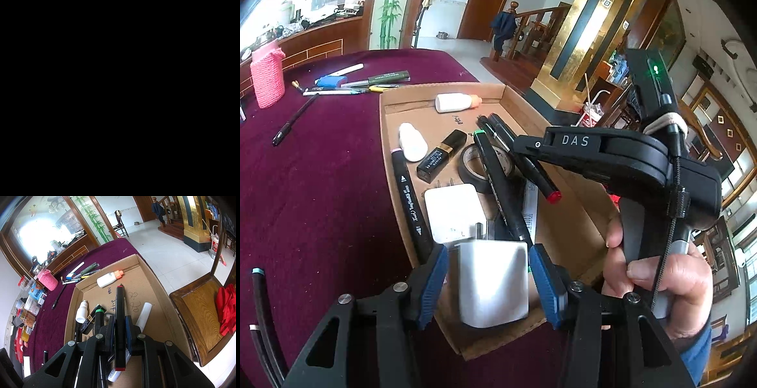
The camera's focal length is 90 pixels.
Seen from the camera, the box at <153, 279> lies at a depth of 5.8 in.
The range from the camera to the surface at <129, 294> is 7.4 in.
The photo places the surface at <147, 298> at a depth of 6.5 in.
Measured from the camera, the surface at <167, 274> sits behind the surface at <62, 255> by 8.3 in.
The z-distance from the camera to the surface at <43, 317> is 12.8 in.
